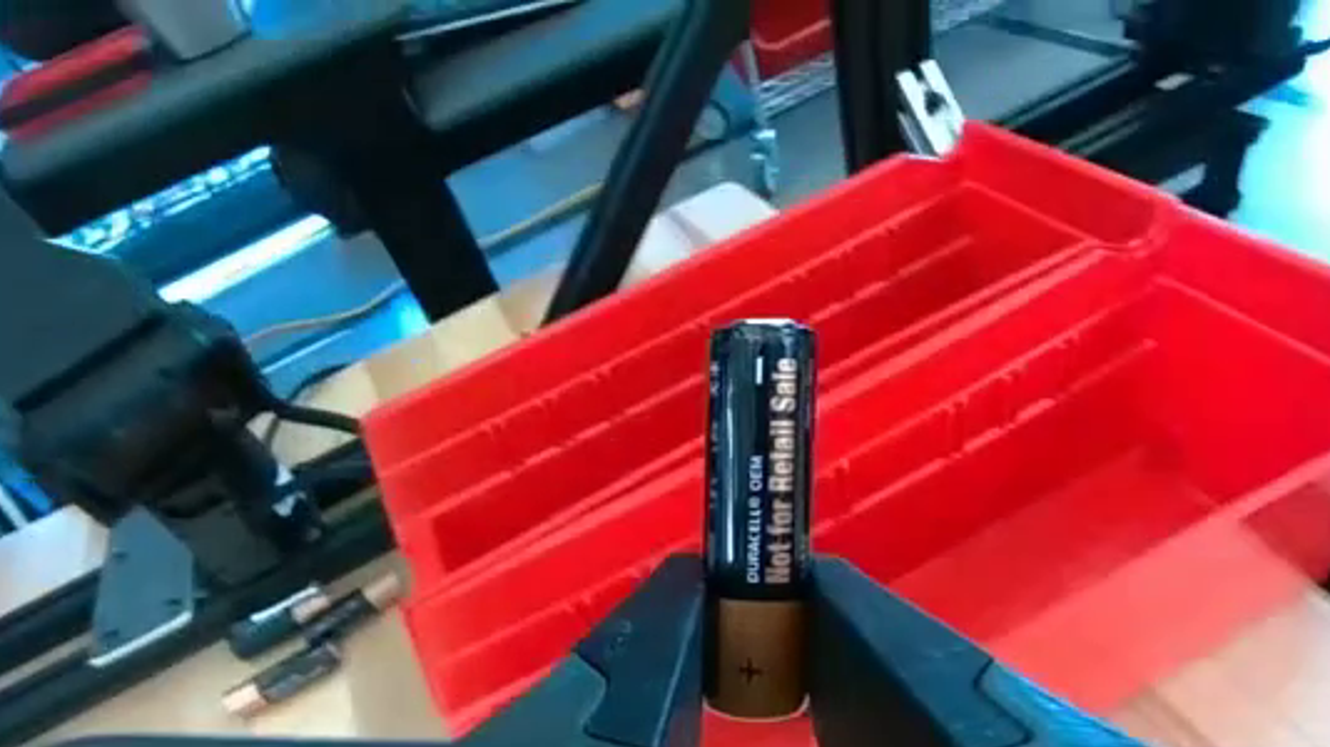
Query: A person stands in front of the camera, facing it. Which of their hands, right or left, is nearer to the red tray located at (1134, 399)?
Result: left
Query: To centre the red tray located at (1134, 399), which direction would be productive to pan, right or left?
Result: right
